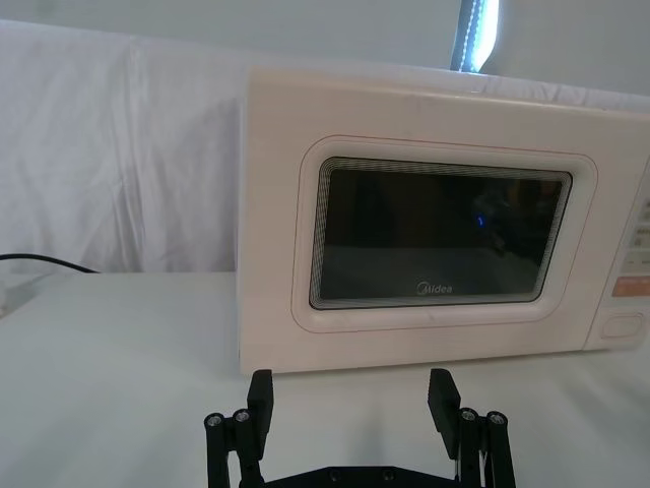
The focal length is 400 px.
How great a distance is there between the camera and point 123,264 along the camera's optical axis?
59.3cm

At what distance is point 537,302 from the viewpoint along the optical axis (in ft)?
1.264

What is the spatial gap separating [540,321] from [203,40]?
71.6cm

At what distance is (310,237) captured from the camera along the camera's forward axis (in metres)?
0.302

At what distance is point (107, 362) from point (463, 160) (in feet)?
1.144

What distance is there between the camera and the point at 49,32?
498 millimetres

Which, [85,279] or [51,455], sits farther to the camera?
[85,279]

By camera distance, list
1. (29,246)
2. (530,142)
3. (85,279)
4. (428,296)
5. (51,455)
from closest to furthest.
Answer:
(51,455), (530,142), (428,296), (85,279), (29,246)

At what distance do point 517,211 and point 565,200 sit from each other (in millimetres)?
47

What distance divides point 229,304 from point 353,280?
0.205m

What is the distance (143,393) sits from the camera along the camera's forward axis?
0.320m

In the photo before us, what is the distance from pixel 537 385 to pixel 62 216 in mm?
616

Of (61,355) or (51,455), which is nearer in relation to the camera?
(51,455)

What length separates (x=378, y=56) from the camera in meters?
0.828

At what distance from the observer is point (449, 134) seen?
29.8 cm

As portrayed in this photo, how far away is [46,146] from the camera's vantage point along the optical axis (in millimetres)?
525

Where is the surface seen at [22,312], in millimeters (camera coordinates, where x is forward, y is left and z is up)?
(423, 324, -73)

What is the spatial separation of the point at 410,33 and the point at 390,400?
2.486ft

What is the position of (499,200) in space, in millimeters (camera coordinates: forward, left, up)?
(338, -144, 36)

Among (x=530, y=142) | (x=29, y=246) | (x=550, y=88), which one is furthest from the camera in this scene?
(x=550, y=88)

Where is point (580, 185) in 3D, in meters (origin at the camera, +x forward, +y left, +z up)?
(0.345, -0.218, 0.050)

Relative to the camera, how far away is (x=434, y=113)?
289mm

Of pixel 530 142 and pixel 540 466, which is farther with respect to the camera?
pixel 530 142
